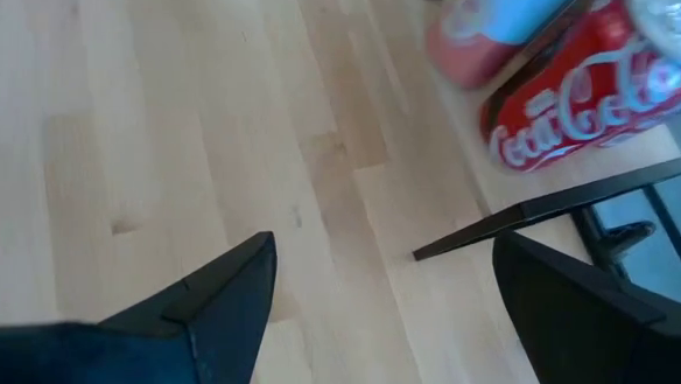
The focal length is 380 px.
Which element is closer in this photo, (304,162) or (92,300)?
(92,300)

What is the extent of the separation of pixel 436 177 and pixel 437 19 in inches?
7.80

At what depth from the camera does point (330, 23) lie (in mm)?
459

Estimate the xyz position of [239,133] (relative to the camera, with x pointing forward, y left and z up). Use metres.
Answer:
(0.393, 0.104, 0.061)

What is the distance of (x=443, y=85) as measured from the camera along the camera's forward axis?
28.2 centimetres

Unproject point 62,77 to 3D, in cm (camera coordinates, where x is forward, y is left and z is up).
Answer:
(37.5, 27.5, 11.3)

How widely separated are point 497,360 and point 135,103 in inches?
17.43

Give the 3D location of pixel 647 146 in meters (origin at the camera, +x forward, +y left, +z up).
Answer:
(0.301, -0.251, 0.037)

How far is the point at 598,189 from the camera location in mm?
241

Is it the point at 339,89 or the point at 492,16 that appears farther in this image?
the point at 339,89

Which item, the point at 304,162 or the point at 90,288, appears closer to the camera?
the point at 90,288

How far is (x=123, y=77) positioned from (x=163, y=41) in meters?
0.060

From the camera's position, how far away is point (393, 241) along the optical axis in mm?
391

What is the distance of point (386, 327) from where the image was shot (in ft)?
1.191

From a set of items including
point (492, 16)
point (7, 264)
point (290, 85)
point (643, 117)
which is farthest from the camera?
point (290, 85)

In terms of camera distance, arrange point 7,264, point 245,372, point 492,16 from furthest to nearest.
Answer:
point 7,264
point 492,16
point 245,372

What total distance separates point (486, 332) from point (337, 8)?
0.410 metres

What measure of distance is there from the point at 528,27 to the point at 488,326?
0.944ft

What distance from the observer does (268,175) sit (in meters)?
0.386

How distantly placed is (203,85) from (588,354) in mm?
409

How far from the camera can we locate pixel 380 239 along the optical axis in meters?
0.388

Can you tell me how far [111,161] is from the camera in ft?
1.178

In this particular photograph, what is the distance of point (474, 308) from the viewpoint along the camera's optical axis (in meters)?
0.386
